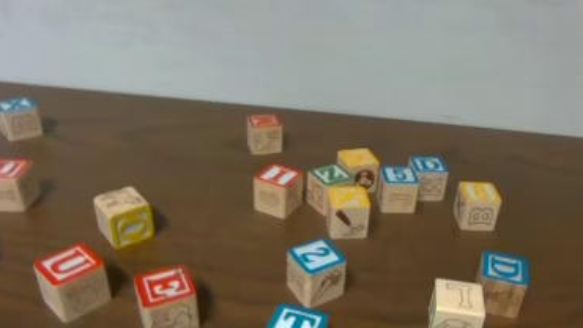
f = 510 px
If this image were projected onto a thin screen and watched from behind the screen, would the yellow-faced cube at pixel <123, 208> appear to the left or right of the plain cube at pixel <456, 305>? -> Right
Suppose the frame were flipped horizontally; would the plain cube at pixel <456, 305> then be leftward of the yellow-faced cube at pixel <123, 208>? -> Yes
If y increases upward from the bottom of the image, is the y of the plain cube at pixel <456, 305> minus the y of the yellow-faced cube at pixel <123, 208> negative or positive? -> Negative
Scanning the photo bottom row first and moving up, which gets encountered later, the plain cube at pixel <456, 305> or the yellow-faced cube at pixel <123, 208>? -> The yellow-faced cube
